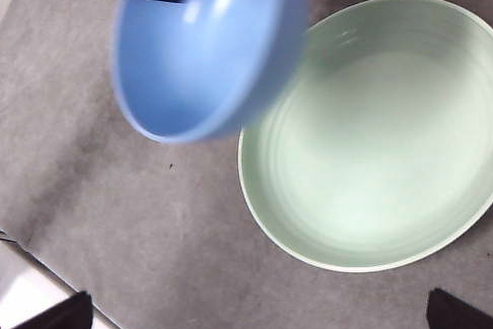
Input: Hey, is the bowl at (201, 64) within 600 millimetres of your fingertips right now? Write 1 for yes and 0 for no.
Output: 1
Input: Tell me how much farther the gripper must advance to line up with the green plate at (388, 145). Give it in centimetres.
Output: 21.1
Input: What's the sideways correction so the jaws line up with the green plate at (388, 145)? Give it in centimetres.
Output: right: 9.0
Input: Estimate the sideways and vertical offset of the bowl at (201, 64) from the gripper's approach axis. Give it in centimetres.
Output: left: 4.3 and up: 4.0
